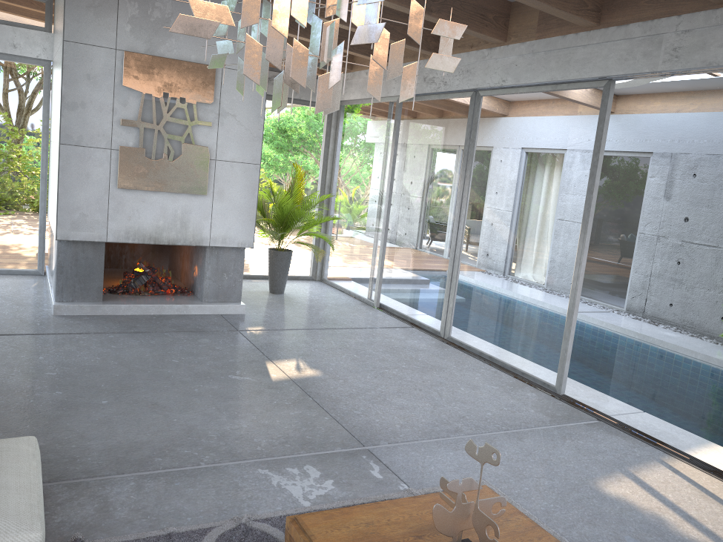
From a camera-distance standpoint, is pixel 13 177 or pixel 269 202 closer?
pixel 13 177

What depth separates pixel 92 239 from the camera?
6662 millimetres

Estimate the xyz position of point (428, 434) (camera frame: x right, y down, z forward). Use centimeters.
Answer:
(48, 115, 465)

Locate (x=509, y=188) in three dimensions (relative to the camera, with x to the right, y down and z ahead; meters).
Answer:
(1.47, -0.81, 6.51)

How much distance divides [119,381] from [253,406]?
1.08 metres

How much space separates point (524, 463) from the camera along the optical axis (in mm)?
4344

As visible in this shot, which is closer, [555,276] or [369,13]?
[369,13]

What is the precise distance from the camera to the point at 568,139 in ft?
19.2

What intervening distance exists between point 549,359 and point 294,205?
4234 mm

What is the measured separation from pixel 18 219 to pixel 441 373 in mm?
5708

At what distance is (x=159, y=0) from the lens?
6530 millimetres

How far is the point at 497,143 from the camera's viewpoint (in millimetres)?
6702

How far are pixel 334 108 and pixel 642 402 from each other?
212 inches

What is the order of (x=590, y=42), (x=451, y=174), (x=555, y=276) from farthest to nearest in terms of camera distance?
(x=451, y=174) > (x=555, y=276) > (x=590, y=42)

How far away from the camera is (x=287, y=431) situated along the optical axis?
4.43m

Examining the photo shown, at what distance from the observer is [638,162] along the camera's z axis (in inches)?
402

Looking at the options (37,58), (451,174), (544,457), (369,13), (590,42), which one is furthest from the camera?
(37,58)

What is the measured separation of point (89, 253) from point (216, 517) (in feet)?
14.2

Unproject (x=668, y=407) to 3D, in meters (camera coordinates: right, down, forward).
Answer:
(2.82, 1.25, 6.05)

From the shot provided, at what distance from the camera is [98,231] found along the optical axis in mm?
6678

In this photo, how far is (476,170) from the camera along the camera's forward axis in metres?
6.99

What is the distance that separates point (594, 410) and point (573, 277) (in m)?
1.14
